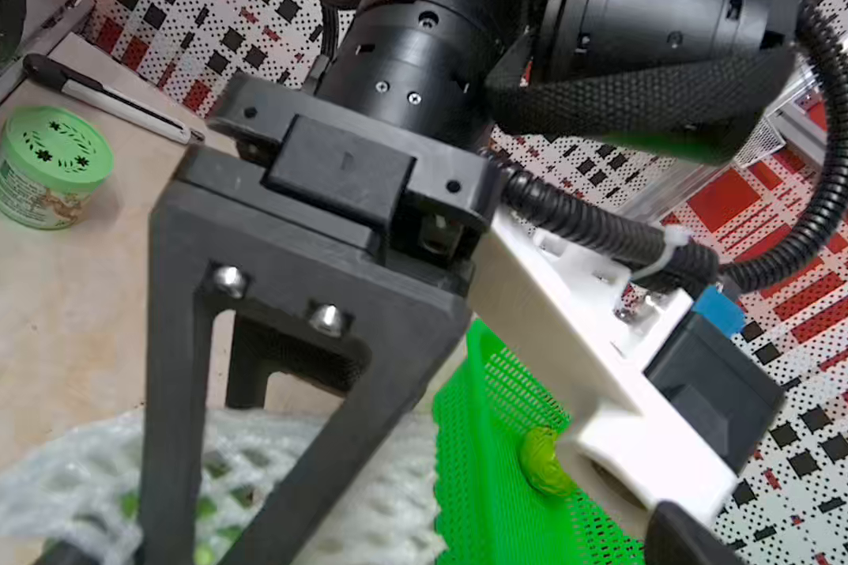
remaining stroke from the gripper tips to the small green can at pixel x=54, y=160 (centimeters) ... 28
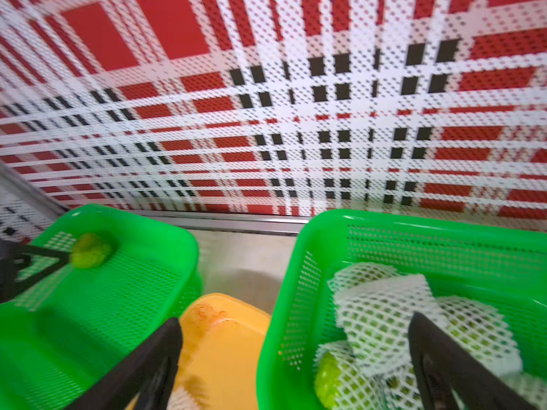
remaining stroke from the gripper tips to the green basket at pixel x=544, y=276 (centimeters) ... 16
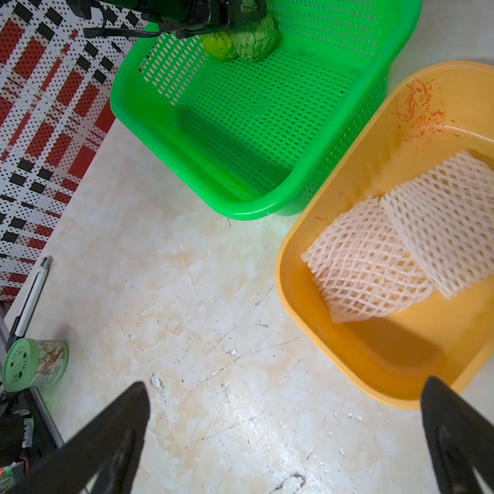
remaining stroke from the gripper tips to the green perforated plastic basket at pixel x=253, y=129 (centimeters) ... 36
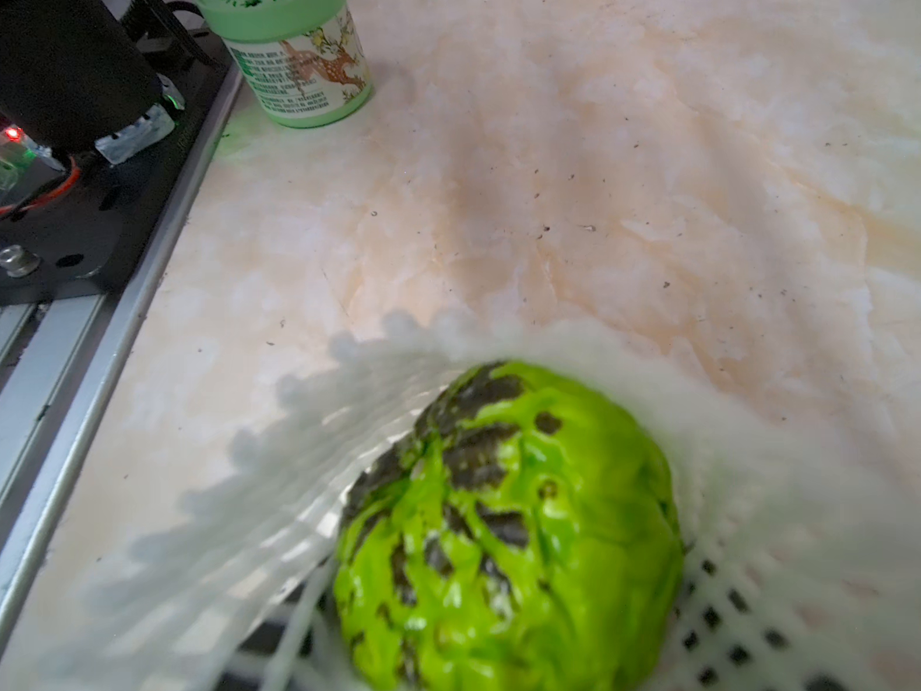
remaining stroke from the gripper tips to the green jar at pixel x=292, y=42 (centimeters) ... 16
